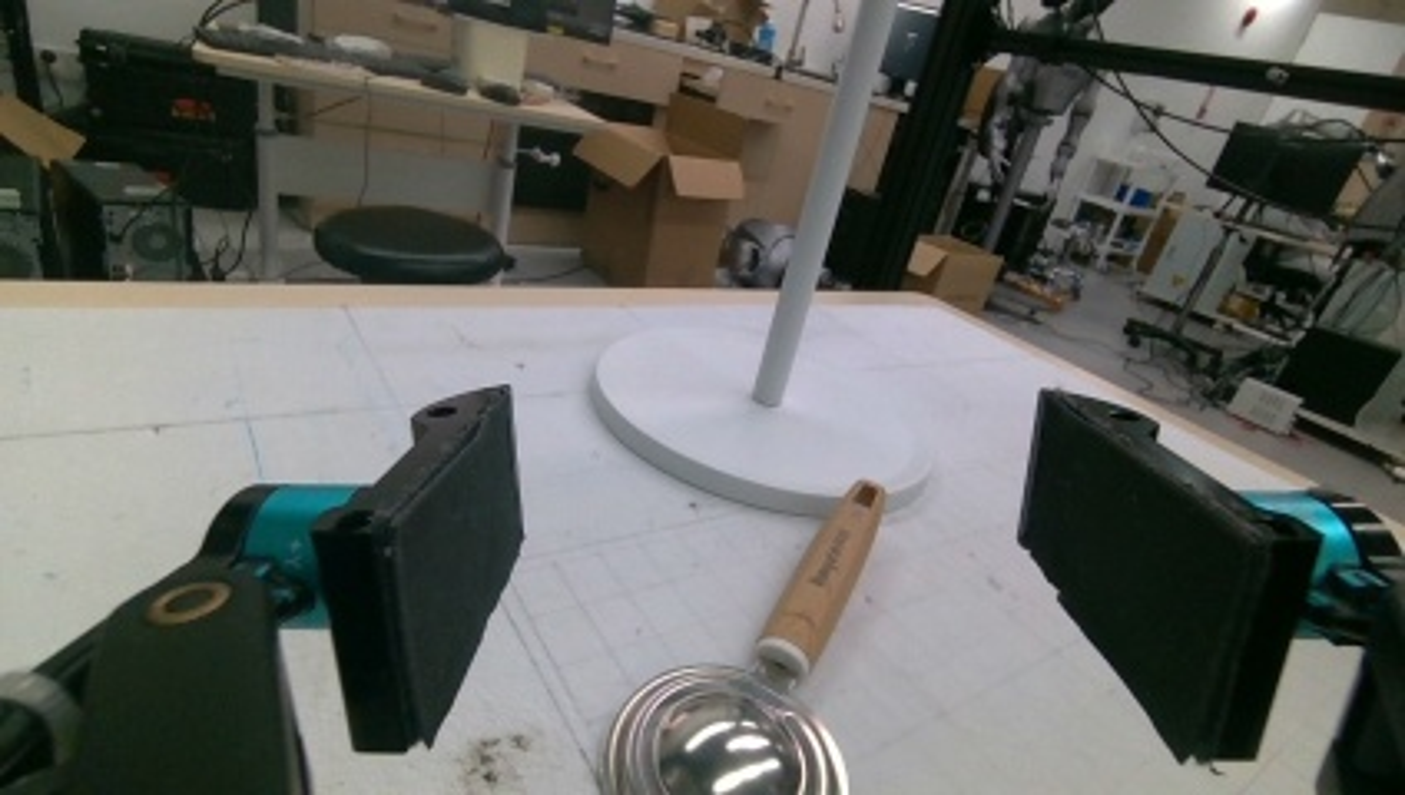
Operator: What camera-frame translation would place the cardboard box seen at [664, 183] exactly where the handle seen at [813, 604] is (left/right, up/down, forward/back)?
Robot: 16.5 centimetres right, 76.6 centimetres down, 205.2 centimetres back.
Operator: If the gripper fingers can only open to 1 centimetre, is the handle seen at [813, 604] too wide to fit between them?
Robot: Yep.
